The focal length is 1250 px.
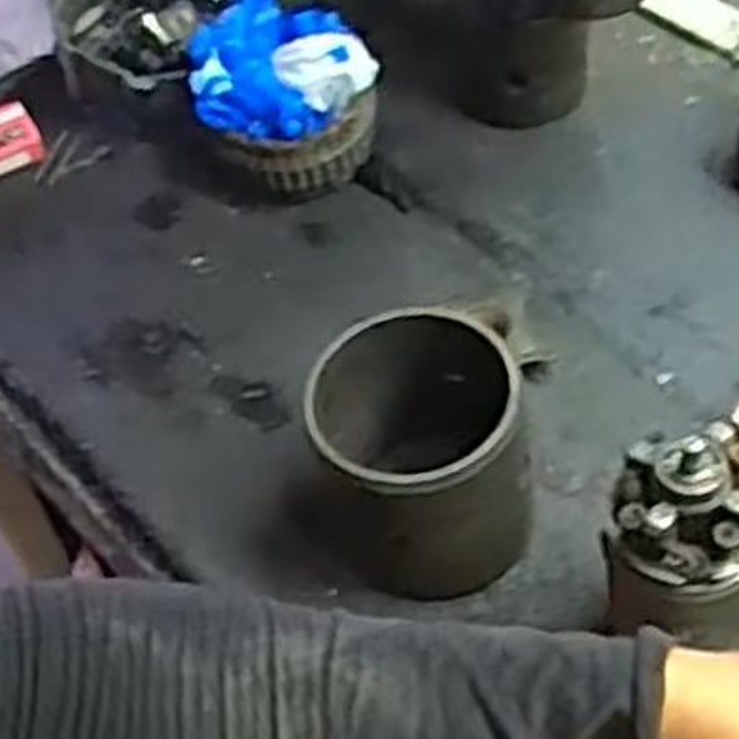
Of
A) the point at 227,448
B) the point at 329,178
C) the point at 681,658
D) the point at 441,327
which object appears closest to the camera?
the point at 681,658

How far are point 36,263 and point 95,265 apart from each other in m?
0.04

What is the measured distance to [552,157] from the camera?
34.91 inches

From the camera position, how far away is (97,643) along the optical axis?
0.36 m

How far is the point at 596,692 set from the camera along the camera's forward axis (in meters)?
0.34

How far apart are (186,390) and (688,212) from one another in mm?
349

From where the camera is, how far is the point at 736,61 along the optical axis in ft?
2.95

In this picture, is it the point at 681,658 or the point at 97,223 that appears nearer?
the point at 681,658

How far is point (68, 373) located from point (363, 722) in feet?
1.75

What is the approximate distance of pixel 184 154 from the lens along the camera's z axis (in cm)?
93.9

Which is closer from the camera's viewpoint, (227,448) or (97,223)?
(227,448)

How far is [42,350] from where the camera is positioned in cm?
84.3

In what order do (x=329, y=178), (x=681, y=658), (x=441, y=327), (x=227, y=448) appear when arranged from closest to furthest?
(x=681, y=658) → (x=441, y=327) → (x=227, y=448) → (x=329, y=178)

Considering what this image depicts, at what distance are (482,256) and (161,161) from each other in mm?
259

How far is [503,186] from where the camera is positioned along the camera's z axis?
0.88m

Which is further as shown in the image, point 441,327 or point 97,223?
point 97,223

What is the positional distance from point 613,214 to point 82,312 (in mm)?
362

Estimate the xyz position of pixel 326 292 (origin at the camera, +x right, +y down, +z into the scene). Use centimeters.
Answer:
(-2.8, -5.1, 83.8)

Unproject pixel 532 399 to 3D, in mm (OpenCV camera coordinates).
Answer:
(97, 18, 744)

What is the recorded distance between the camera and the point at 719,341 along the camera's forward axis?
0.76m

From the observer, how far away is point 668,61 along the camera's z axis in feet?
3.04

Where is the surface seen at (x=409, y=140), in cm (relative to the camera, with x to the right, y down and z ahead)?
(3.0, -16.7, 93.2)

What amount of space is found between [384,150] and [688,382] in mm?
295
